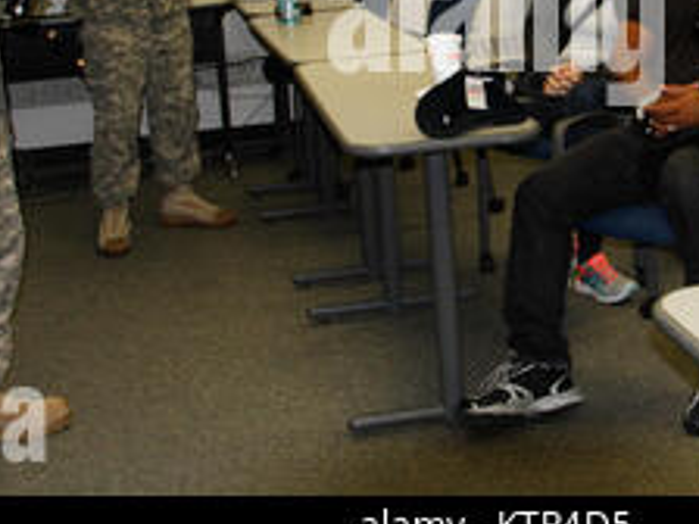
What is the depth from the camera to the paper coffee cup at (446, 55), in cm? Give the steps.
Edge pixels: (441, 32), (441, 82)
Actual size parallel to the image plane: about 11.2 cm
Size in pixels = 82 - 32 = 50 px
Focal length: about 1360 px
Distance = focal length * actual size / size in pixels = 1360 * 11.2 / 50 = 304.6 cm
